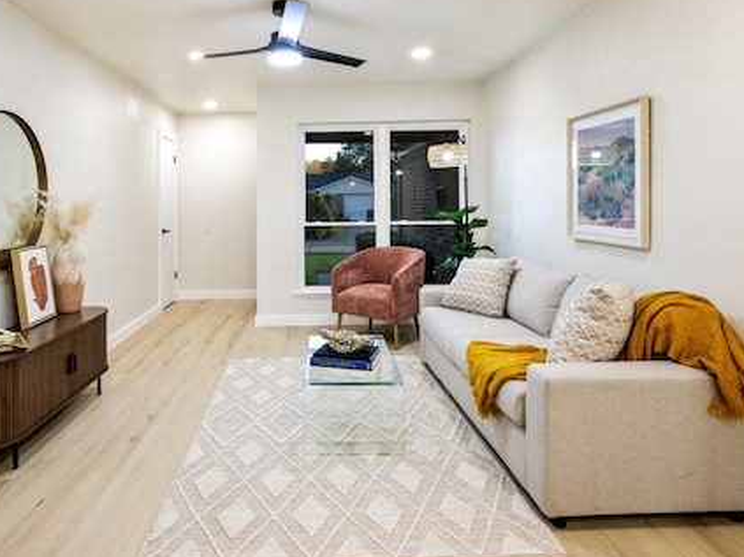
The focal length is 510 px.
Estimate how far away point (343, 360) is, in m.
2.709
